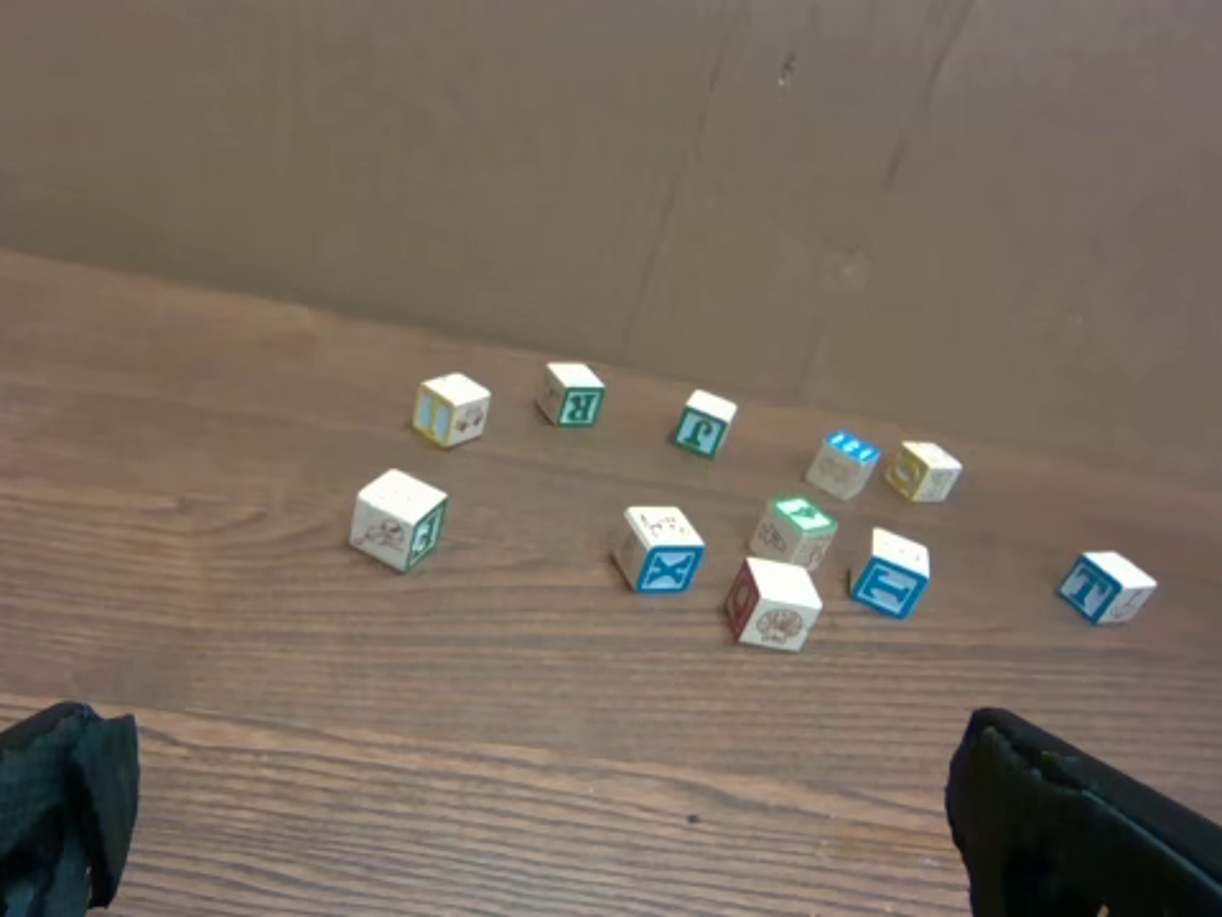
<question>the blue-marked cube at column 894, row 574 how wide</question>
<answer>3.4 cm or so.</answer>
<question>From the camera, how far is the blue-marked cube at column 894, row 574?</question>
<answer>About 42.3 cm.</answer>
